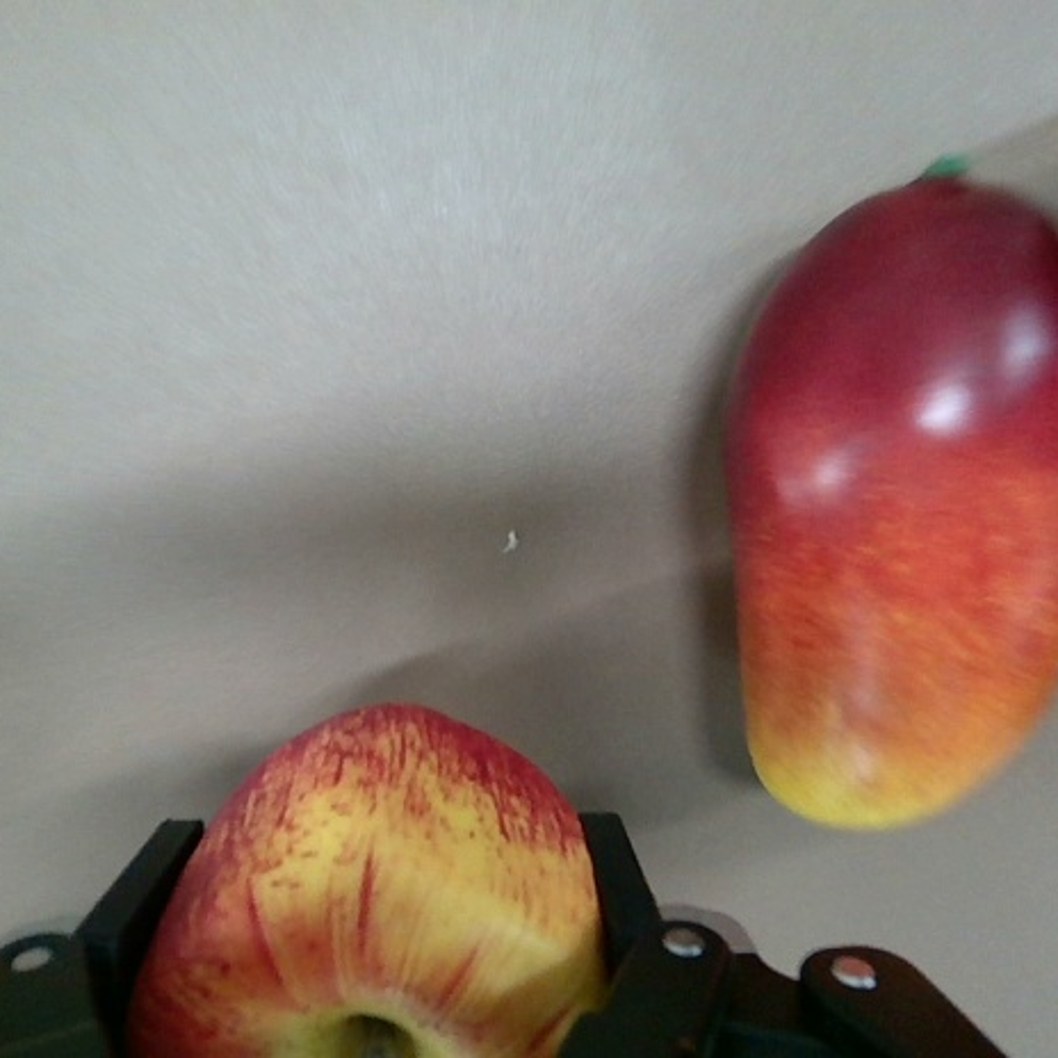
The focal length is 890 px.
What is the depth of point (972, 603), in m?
0.143
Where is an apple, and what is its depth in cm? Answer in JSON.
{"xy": [386, 897], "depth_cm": 11.1}
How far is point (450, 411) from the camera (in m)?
0.186
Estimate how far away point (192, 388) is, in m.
0.182
